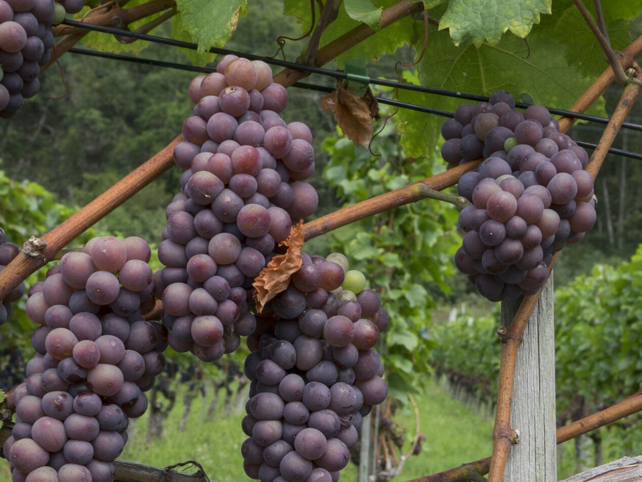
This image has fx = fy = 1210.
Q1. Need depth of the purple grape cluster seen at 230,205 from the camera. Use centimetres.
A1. 65.0 cm

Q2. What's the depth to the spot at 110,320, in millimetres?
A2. 662 mm

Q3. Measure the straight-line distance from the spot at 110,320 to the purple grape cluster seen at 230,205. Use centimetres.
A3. 9.2 cm

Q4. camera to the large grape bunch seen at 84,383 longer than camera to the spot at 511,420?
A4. no

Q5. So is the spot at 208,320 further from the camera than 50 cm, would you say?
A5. yes

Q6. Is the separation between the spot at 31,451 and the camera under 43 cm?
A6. no

